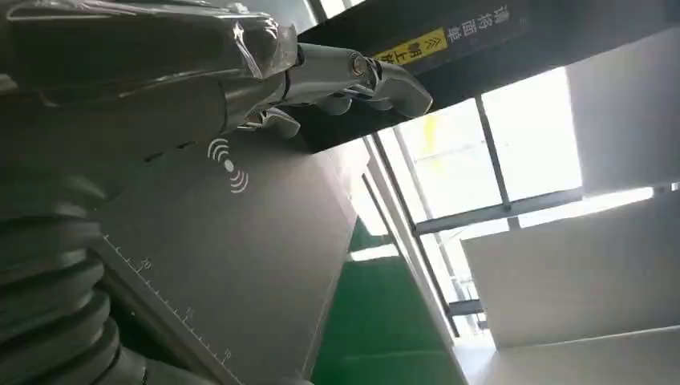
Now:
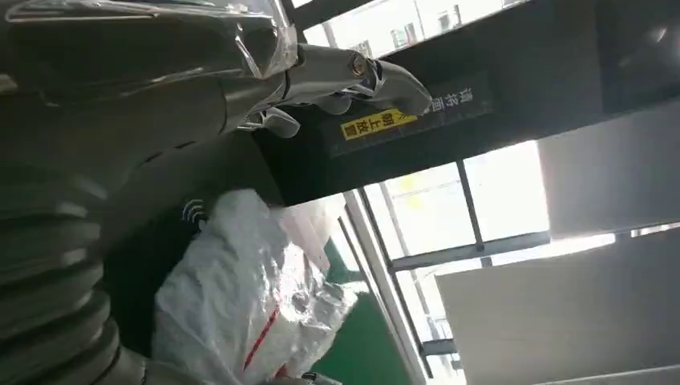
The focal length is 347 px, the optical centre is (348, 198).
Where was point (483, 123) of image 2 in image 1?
[519, 46]
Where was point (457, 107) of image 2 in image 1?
[491, 30]
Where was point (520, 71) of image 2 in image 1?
out of view
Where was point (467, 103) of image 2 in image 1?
[503, 24]
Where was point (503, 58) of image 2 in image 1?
out of view
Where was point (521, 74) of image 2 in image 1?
out of view
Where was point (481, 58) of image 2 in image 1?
out of view
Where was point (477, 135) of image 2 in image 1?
[513, 60]
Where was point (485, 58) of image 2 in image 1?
out of view
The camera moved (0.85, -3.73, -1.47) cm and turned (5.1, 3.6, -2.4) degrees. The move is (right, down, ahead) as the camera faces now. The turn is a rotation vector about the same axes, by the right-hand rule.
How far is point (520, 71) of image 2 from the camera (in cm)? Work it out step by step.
In image 1: out of view, so can't triangulate
Estimated depth ~ 41.0 cm
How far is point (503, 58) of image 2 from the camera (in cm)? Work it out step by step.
In image 1: out of view, so can't triangulate
Estimated depth ~ 40.8 cm
